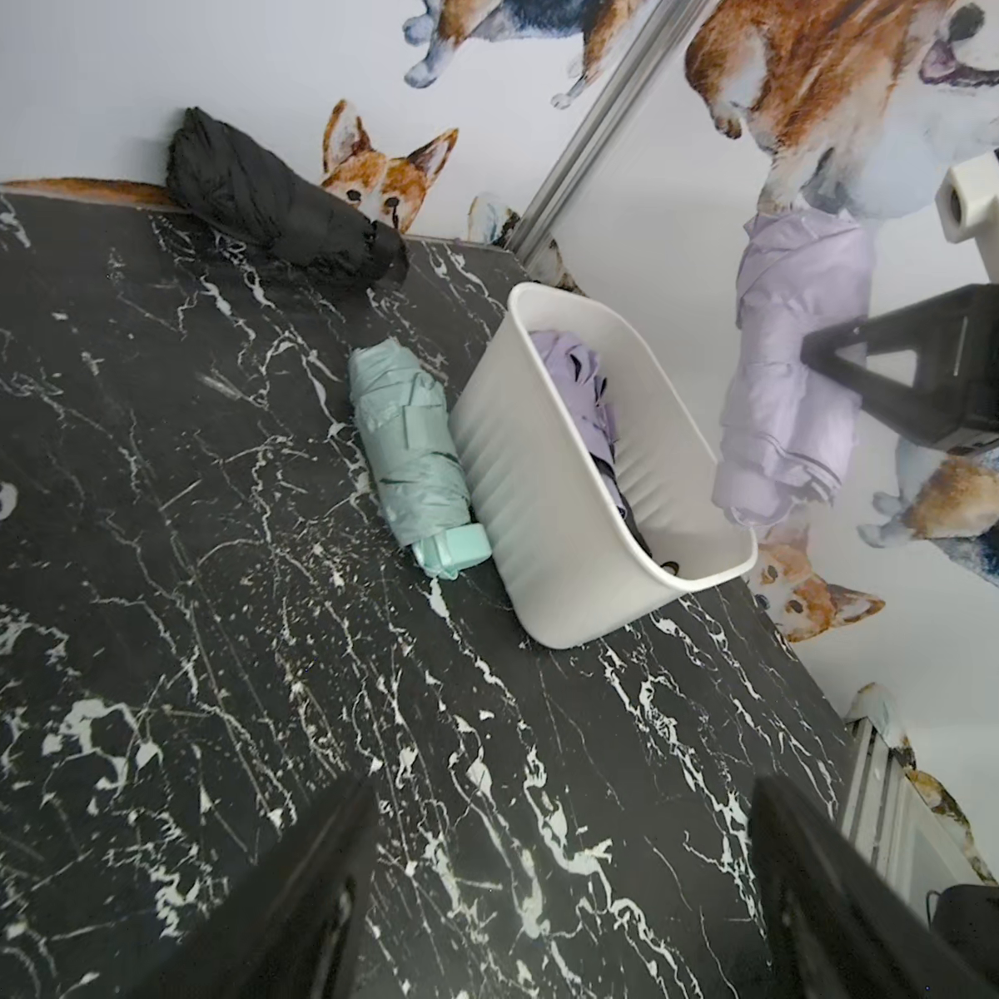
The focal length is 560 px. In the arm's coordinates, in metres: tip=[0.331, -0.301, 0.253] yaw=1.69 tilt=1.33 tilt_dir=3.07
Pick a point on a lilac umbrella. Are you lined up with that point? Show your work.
Lilac umbrella: pixel (780, 416)
Going straight down, the gripper lands at: (223, 972)
Offset right in the picture ≈ 0.150 m
Offset up in the picture ≈ 0.216 m
Picture right, in the arm's axes = (cos(yaw), sin(yaw)) = (cos(1.69), sin(1.69)) = (-0.119, 0.993)
Picture up, in the arm's axes = (-sin(yaw), cos(yaw)) = (-0.993, -0.119)
Move = offset right × picture right + offset up × picture up = 0.150 × (-0.119, 0.993) + 0.216 × (-0.993, -0.119) = (-0.232, 0.123) m
New position = tip + move = (0.331, -0.301) + (-0.232, 0.123) = (0.099, -0.178) m
Length of the move = √((-0.232)² + 0.123²) = 0.263 m
Lined up (within 0.02 m)? 0.263 ≥ 0.02, so no
